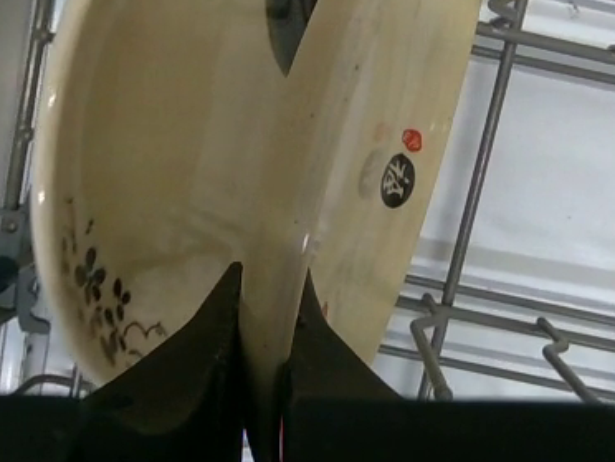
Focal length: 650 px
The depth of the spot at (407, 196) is 21.2 centimeters.
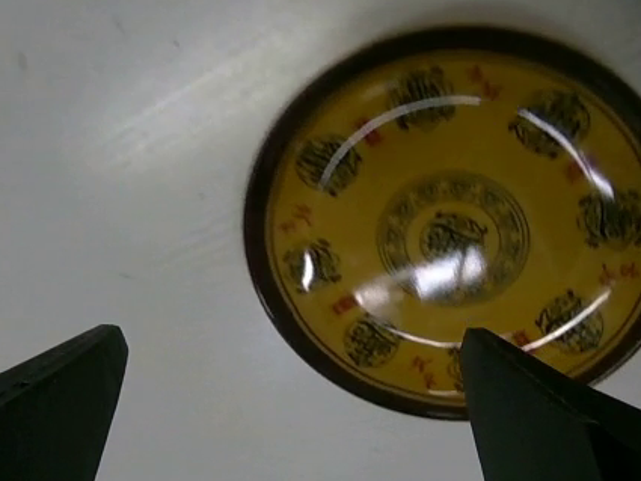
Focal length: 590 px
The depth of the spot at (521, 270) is 22.1 centimeters.
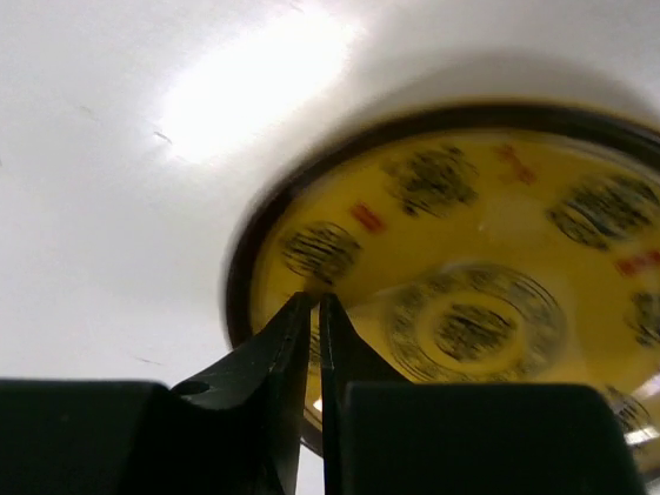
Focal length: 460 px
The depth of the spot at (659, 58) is 9.5 centimeters.
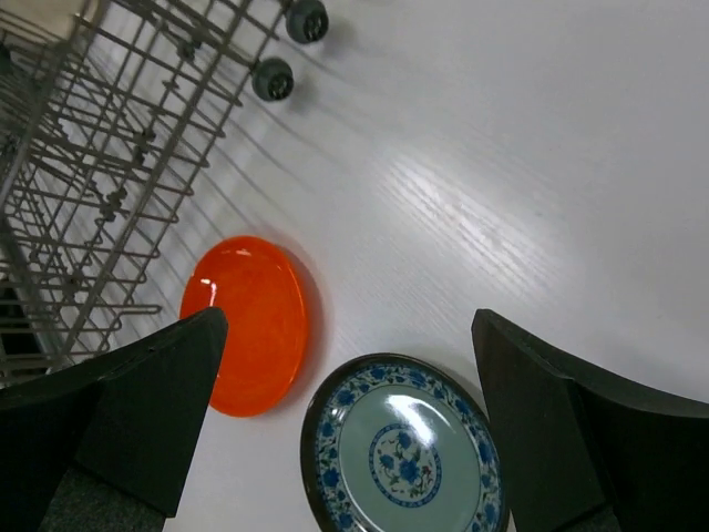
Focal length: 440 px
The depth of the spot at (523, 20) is 27.7 centimeters.
